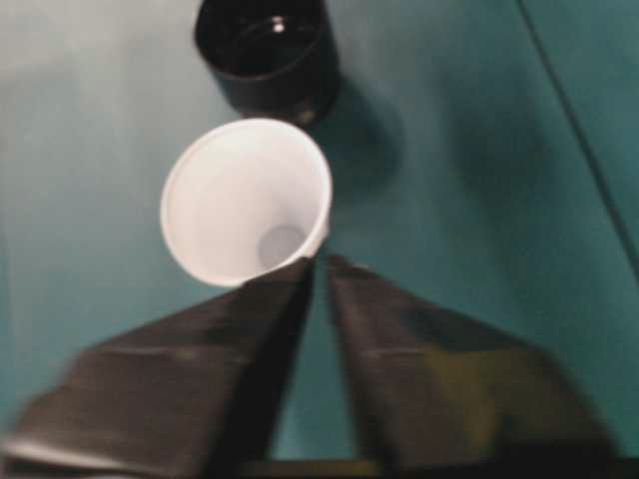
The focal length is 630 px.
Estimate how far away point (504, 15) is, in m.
0.369
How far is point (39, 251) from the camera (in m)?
0.371
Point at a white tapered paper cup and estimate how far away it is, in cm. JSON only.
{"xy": [247, 201], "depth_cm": 33.2}
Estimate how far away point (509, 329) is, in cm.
31.5
